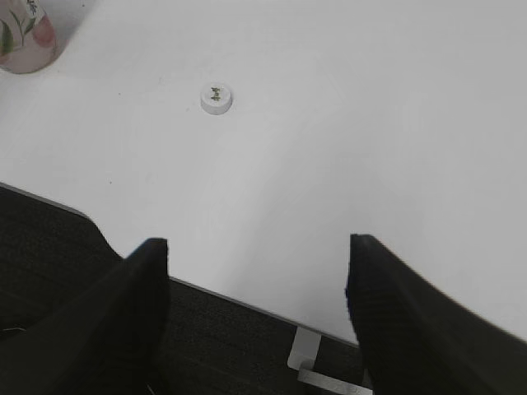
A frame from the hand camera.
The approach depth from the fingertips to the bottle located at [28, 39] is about 265 mm.
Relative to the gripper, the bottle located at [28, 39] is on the left.
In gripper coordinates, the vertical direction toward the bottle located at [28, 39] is up.
